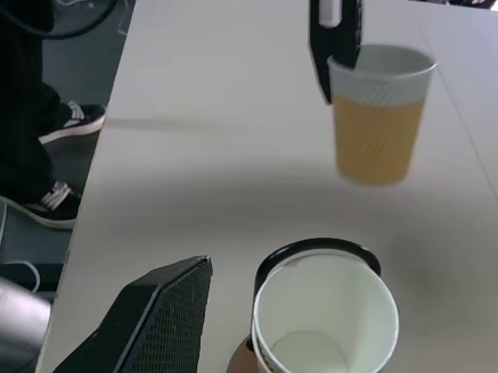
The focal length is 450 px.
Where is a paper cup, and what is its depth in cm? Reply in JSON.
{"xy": [378, 96], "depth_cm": 28.0}
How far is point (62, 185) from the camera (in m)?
1.175
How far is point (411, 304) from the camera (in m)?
0.367
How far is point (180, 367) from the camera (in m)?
0.081
